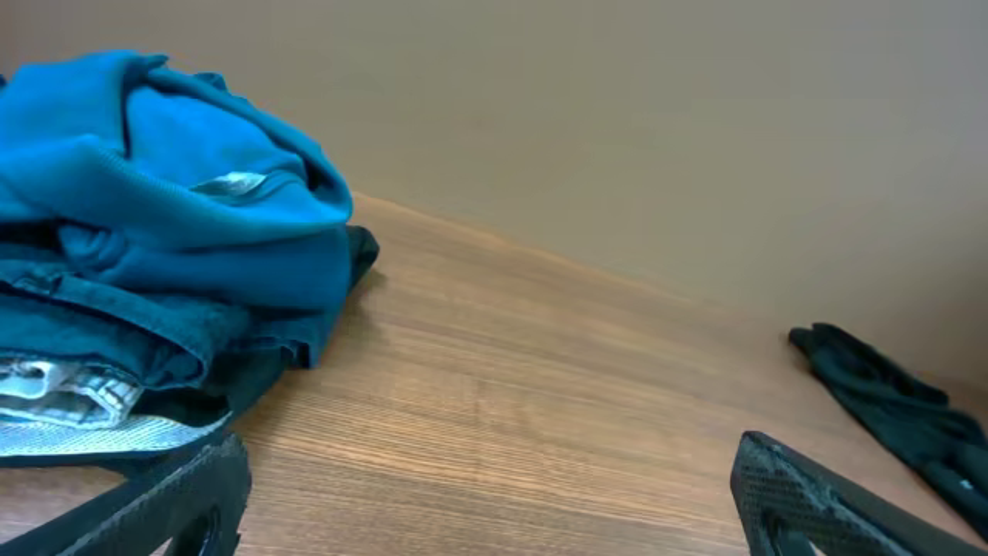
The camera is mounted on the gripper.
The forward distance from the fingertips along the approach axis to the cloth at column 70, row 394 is 3.9 inches.
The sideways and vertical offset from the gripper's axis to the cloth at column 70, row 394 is 7.2 inches to the left and 2.6 inches down.
